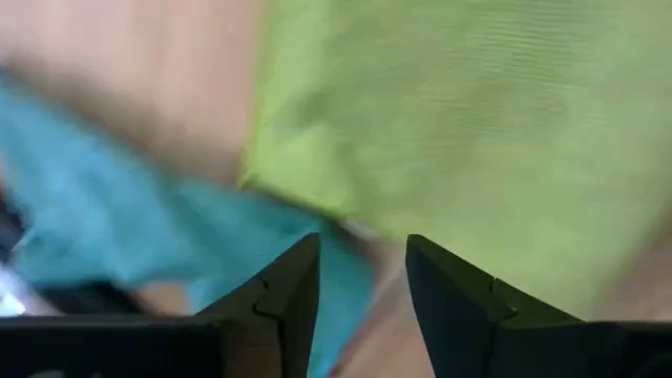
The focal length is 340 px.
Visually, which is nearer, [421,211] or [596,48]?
[596,48]

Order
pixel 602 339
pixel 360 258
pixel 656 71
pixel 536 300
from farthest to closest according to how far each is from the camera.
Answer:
pixel 360 258
pixel 656 71
pixel 536 300
pixel 602 339

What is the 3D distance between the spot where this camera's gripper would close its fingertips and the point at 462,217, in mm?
48

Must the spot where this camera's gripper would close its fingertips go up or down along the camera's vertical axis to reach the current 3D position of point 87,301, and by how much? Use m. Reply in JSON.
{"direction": "down", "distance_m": 0.058}

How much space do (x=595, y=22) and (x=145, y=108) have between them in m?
0.194

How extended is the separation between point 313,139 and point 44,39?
16.9cm

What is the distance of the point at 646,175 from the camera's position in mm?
107

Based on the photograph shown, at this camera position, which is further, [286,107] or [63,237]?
[63,237]

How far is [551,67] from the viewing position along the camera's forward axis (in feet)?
0.345

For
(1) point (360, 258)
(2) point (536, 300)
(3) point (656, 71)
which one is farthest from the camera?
(1) point (360, 258)

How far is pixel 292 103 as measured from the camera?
14.5 cm

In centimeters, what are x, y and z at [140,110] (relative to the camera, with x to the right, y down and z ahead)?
(-10.6, -4.4, 18.0)

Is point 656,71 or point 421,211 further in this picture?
point 421,211

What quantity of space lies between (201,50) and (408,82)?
94 millimetres

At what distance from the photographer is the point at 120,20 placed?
0.162 m

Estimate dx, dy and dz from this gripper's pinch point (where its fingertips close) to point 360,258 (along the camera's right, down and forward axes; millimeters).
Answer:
(0, 13, 53)

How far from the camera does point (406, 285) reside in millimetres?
158

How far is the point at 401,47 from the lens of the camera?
0.392 feet

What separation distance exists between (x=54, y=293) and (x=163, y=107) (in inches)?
6.87

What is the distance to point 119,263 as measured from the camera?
20.3 cm

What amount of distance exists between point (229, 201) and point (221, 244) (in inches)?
0.89

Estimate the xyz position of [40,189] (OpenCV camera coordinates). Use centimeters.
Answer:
(-20.0, -0.2, 22.5)

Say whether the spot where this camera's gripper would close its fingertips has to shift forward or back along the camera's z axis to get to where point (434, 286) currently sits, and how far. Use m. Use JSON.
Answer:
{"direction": "back", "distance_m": 0.026}

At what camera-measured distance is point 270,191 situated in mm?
168

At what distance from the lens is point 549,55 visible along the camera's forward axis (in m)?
0.104

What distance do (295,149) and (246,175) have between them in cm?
3.4

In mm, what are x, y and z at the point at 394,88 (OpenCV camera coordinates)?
(21, -38, 126)
